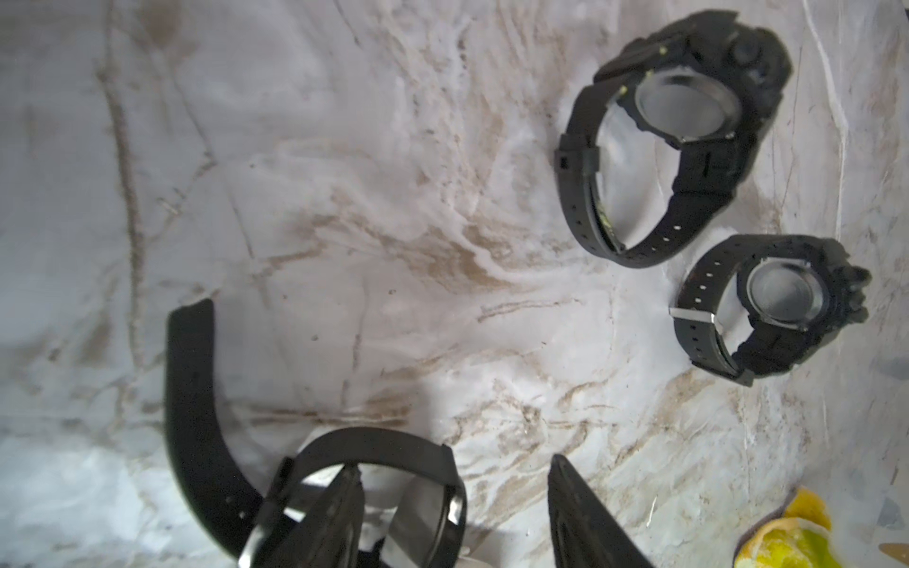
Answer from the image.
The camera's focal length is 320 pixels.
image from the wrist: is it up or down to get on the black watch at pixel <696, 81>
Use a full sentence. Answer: From the wrist cam's viewpoint, getting the tool on the black watch at pixel <696, 81> means going up.
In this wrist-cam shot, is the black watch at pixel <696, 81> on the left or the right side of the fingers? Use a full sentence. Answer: Relative to the gripper, the black watch at pixel <696, 81> is on the right.
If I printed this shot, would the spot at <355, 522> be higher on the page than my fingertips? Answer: No.
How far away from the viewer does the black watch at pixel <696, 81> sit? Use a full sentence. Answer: The estimated depth of the black watch at pixel <696, 81> from the camera is 11.4 centimeters.
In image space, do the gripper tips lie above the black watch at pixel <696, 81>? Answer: No.
